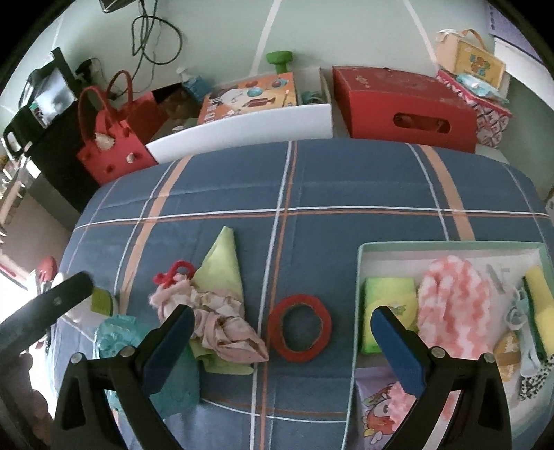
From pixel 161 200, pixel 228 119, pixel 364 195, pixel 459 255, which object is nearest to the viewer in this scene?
pixel 459 255

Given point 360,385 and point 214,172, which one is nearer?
point 360,385

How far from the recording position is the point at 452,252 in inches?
6.46

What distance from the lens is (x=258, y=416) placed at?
0.143 metres

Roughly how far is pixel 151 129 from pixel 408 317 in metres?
0.594

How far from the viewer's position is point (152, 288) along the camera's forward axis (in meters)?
0.228

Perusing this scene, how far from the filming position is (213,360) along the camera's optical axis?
6.68 inches

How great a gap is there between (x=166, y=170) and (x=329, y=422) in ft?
1.494

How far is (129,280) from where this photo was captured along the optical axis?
0.791 feet

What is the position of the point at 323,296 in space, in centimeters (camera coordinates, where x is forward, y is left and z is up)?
(18.8, -4.0, -4.8)

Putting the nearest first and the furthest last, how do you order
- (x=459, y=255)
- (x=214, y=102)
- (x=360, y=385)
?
(x=360, y=385) → (x=459, y=255) → (x=214, y=102)

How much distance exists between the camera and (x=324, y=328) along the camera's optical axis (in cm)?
16.1

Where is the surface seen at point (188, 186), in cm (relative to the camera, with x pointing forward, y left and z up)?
(30.8, 14.6, 9.1)

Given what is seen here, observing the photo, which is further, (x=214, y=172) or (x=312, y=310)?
(x=214, y=172)

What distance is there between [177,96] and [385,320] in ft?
2.293

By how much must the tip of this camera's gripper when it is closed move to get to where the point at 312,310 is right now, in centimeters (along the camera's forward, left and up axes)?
(5.4, -2.7, -2.3)

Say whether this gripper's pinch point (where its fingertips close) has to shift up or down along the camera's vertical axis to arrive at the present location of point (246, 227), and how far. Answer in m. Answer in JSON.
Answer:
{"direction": "up", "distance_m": 0.055}

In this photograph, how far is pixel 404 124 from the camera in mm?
330

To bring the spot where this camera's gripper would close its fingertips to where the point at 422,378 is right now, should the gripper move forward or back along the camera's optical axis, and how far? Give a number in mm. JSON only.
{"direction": "back", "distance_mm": 77}

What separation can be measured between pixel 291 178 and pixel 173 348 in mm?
243

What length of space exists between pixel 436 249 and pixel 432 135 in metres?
0.337

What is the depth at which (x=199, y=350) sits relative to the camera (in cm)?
15.5

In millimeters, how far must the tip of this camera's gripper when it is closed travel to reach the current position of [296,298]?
51

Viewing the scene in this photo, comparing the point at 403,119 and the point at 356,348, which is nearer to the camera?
the point at 356,348

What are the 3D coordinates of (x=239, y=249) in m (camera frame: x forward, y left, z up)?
(0.231, 0.045, -0.005)

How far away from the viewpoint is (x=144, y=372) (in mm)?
54

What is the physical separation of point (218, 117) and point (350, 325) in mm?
464
